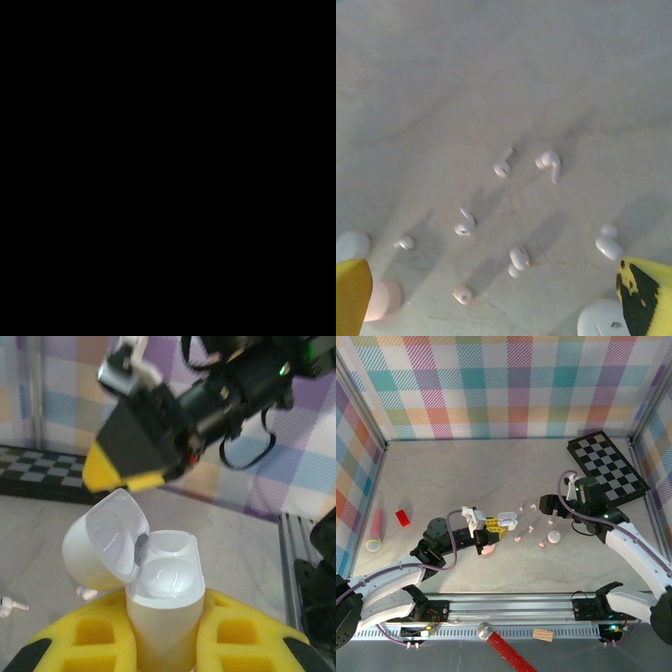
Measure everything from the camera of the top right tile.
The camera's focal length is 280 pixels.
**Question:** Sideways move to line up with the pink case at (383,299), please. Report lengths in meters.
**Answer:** 0.12m left

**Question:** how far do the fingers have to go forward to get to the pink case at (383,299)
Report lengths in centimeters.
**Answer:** 14cm

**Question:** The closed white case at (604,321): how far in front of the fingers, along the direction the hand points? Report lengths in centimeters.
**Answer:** 6cm

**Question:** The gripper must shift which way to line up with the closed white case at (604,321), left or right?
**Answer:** Right

